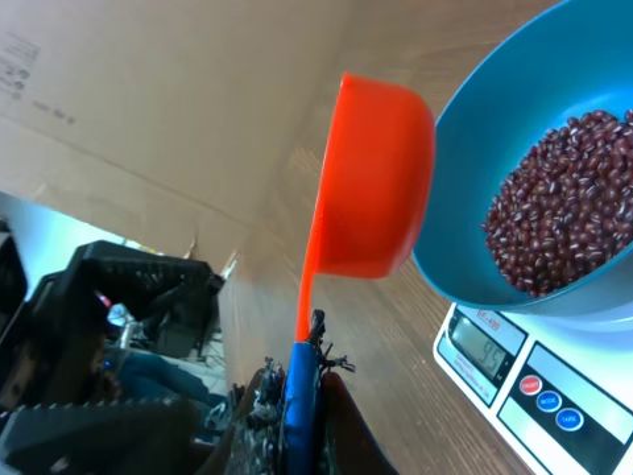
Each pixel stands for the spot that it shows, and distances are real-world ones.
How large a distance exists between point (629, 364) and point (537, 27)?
0.184 m

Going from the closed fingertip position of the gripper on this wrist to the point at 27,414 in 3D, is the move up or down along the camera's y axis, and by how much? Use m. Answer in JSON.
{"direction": "down", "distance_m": 0.045}

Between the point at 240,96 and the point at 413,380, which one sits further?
the point at 240,96

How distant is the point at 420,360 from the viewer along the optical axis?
367 mm

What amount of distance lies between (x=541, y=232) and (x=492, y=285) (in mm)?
40

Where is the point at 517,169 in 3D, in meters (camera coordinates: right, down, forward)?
(0.134, -0.045, 0.285)

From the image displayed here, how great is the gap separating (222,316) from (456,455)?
719 mm

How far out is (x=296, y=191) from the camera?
2.726 feet

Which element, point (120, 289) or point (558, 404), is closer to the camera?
point (558, 404)

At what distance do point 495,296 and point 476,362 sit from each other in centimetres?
8.7

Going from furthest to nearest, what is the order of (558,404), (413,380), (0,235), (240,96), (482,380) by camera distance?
(240,96), (413,380), (482,380), (558,404), (0,235)

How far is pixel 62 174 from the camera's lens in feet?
2.915

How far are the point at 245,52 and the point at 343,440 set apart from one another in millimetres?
927

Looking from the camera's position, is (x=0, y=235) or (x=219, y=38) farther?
(x=219, y=38)

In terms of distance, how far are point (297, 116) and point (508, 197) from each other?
75.2 cm

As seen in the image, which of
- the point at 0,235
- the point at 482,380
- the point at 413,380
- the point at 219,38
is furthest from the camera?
the point at 219,38

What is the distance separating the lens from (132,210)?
3.129 feet

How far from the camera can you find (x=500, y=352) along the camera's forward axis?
0.917ft

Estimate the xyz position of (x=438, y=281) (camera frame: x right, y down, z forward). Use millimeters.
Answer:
(66, 24, 233)

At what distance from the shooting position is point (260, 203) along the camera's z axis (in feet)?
3.349

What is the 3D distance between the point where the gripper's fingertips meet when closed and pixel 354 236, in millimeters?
43

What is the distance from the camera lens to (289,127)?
38.21 inches

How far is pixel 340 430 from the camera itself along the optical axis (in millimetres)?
65

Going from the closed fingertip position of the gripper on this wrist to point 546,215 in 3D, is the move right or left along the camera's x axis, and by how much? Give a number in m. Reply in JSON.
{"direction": "right", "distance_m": 0.131}

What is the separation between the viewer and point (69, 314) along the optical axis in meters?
0.248

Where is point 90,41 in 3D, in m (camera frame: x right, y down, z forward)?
(-0.431, -0.373, 0.803)

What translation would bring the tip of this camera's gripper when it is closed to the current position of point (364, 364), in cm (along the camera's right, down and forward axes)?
(4.9, 9.3, 33.6)
